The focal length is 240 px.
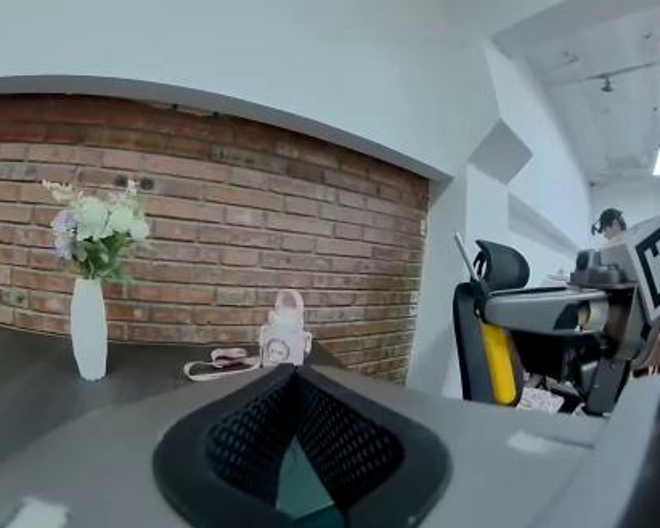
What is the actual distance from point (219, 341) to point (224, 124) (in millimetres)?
640

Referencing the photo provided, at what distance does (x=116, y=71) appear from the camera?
1.073 ft

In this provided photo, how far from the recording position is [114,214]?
30.0cm

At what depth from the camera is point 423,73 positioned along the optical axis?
800 millimetres

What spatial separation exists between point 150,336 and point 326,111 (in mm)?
801

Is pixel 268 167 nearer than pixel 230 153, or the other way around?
pixel 230 153

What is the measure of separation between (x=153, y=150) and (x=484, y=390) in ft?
3.774

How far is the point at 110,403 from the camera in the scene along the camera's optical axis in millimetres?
293

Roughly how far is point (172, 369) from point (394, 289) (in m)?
0.819

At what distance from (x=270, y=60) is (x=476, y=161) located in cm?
85.5

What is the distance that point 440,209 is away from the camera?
0.997 metres

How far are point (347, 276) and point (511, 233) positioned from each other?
4.726 ft

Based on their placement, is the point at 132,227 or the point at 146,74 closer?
the point at 132,227

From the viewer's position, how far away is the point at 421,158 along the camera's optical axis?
81.2 cm

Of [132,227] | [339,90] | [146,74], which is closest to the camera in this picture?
[132,227]

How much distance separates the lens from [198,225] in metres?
0.593

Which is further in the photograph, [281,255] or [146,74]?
[281,255]

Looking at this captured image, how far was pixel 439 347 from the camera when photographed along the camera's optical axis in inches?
38.63

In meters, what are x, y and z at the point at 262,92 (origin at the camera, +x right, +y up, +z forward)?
(-0.159, 0.434, 0.513)

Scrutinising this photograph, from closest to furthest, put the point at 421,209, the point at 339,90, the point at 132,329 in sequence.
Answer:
the point at 132,329 → the point at 339,90 → the point at 421,209

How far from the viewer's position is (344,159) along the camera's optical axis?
0.809 m

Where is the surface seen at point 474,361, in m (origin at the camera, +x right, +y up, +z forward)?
(0.409, -0.274, 0.625)

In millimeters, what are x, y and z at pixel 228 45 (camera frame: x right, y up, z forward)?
(-240, 560, 449)
